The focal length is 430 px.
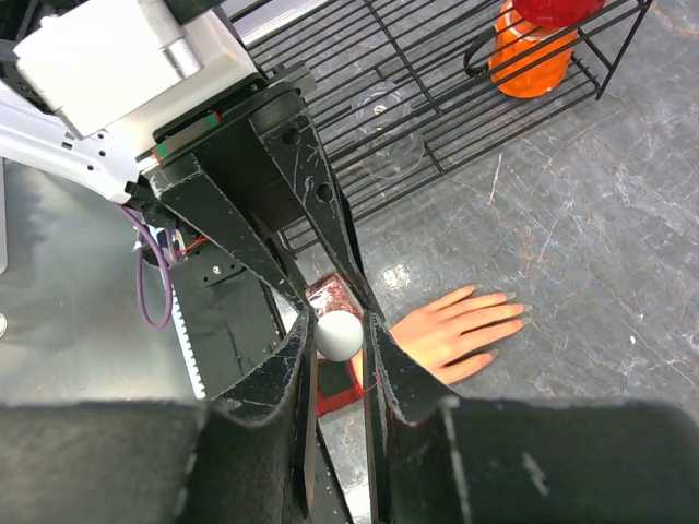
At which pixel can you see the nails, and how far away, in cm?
[525, 307], 47.6 cm

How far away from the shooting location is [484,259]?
499 millimetres

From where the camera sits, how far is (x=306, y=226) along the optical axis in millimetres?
554

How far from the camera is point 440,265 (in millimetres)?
508

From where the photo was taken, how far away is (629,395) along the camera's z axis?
17.12 inches

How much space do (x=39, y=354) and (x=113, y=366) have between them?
4.82 inches

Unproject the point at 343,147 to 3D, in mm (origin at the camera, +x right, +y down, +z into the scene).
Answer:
(-5, -153, 568)

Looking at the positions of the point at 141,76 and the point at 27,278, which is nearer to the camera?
the point at 141,76

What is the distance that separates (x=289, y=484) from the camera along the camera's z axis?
0.06 m

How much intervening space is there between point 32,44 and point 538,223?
1.617 feet

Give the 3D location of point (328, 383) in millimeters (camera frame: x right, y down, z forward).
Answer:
(-20, 127, 451)

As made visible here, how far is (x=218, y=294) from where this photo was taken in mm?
556

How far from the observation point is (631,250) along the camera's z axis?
1.534ft

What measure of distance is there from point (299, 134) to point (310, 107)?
0.46m

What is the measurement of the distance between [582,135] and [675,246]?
16.2 centimetres

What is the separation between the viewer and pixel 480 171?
0.53 meters

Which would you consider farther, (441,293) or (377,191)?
(377,191)

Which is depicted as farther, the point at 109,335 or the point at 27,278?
the point at 27,278
